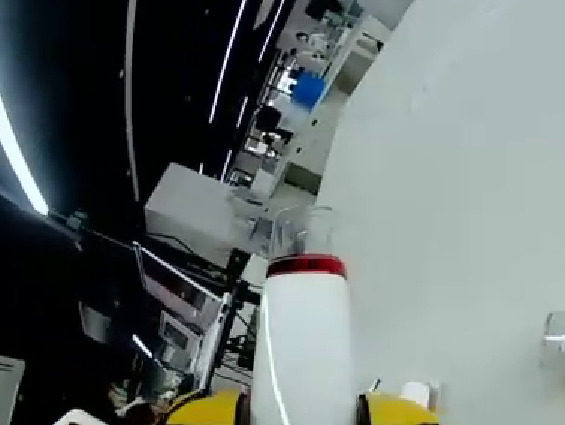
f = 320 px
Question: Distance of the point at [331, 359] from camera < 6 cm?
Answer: No.

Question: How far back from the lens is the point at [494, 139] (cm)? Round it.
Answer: Approximately 22 cm.

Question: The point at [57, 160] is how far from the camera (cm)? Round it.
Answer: Approximately 246 cm.

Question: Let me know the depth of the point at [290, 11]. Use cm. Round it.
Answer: Approximately 494 cm.

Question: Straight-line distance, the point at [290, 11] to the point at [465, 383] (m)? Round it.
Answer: Approximately 6.13 m.

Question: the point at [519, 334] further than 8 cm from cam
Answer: Yes.

